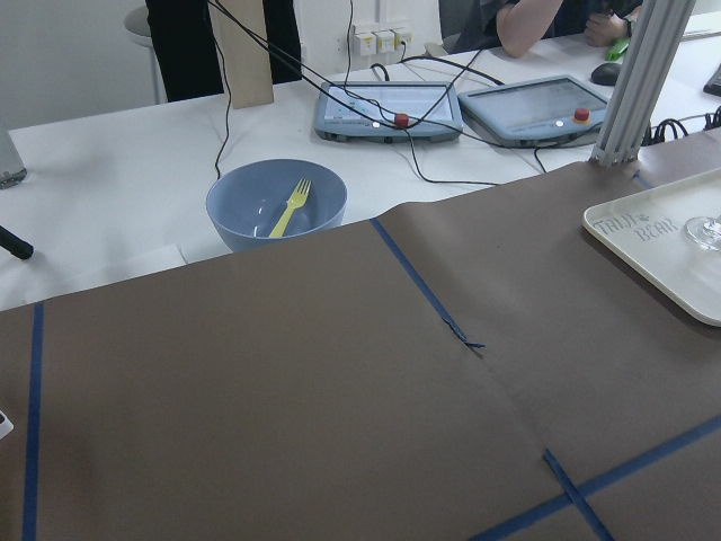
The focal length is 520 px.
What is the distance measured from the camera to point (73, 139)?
1037mm

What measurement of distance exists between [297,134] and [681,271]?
2.376ft

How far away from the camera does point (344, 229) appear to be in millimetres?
665

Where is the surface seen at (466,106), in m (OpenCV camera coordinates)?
(0.221, -0.350, 1.097)

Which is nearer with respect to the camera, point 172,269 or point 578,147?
point 172,269

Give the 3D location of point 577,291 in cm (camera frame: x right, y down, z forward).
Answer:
(24.3, 2.0, 59.0)

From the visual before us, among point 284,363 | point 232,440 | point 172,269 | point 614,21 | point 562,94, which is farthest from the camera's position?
point 614,21

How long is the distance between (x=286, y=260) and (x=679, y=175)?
0.589 metres

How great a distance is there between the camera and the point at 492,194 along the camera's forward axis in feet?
2.386

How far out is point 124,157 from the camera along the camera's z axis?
0.990 m

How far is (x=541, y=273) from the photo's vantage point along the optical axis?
61.1 centimetres

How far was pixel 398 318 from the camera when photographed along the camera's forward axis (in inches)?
21.93

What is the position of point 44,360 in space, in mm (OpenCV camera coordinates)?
(-310, 85, 511)

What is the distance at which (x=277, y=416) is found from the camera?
469 millimetres

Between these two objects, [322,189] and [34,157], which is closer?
[322,189]

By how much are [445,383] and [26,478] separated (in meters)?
0.365

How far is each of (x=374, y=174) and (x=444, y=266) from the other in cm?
38.2

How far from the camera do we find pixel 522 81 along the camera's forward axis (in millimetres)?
1178

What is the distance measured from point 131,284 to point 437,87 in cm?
82.0

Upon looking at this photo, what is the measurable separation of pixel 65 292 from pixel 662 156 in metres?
0.901

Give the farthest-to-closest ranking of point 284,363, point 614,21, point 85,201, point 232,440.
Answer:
1. point 614,21
2. point 85,201
3. point 284,363
4. point 232,440

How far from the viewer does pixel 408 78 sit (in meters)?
1.216

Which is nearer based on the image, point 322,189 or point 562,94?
point 322,189
